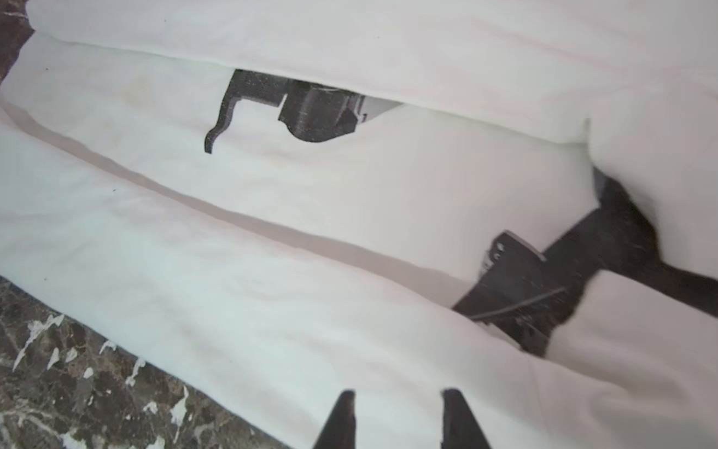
Prompt: When you look at this photo, can you tell me which of the two, pixel 231,198 or pixel 82,78, is positioned farther away from the camera that took it?
Response: Pixel 82,78.

Prompt: Tell me the distance from the camera to pixel 476,44. A rough figure will do.
Response: 20 cm.

Prompt: How much more distant from the viewpoint is pixel 301,165 than pixel 680,282? A rough figure will do.
Response: 7 cm.

Prompt: quick q: pixel 196,81 farther from cam than pixel 485,442? Write 1 for yes and 0 for no.
Response: 1

